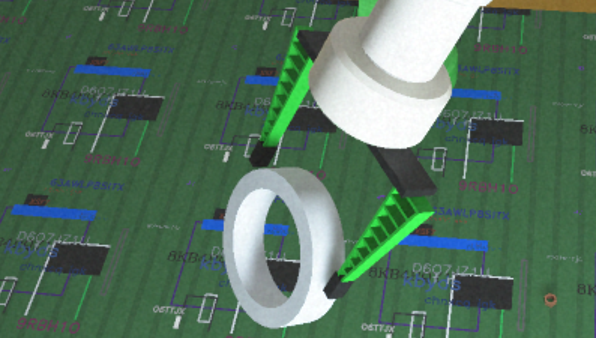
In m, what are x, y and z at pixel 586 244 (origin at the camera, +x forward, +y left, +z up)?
(0.834, -0.253, -0.066)

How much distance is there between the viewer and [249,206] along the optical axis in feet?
2.132

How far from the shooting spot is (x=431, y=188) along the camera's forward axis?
1.717 ft

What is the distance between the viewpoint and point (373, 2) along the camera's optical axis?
883mm

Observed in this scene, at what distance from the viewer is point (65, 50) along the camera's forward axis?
42.03 inches

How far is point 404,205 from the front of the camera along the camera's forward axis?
52.9 cm

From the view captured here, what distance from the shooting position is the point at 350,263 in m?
0.570

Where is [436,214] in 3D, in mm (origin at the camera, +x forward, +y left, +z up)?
(875, -125, -41)

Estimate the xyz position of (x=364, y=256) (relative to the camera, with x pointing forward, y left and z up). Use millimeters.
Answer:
(557, -38, -50)

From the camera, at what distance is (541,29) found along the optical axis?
1.004 meters

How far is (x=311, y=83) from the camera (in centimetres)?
53.6

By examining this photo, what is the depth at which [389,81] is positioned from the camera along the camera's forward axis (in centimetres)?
51.1
